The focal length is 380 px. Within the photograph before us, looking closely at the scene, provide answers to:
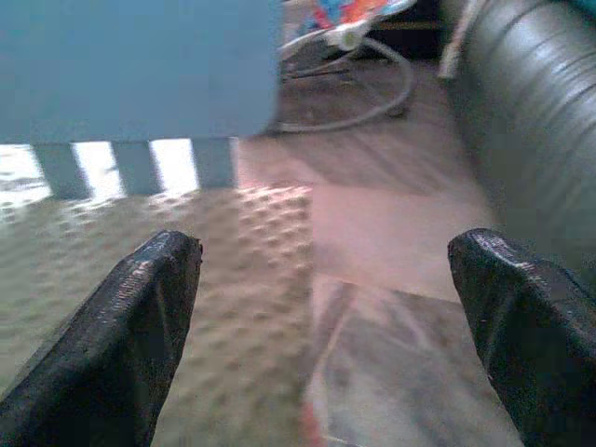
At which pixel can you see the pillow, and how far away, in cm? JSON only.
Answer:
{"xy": [223, 306], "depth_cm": 29.1}

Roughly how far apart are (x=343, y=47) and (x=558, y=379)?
1.15 meters

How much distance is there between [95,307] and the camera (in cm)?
6.4

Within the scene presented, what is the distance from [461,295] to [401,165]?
104.7 centimetres

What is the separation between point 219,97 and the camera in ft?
1.15

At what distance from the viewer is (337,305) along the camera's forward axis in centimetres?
78.8

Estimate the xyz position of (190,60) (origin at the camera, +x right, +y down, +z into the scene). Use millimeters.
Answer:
(-95, -141, 333)

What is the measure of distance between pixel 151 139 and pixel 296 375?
0.27 meters

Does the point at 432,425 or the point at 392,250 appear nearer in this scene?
the point at 432,425

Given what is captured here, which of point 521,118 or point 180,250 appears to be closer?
point 180,250

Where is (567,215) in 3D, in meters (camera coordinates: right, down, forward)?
(0.365, -0.007, 0.516)

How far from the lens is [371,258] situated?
0.87 metres

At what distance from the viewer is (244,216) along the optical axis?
0.36 m

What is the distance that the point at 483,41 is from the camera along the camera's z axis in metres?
0.86

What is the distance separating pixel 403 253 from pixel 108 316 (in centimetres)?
85.8

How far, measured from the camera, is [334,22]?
1.32m

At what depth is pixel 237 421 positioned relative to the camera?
235 millimetres

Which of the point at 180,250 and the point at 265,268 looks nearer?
the point at 180,250
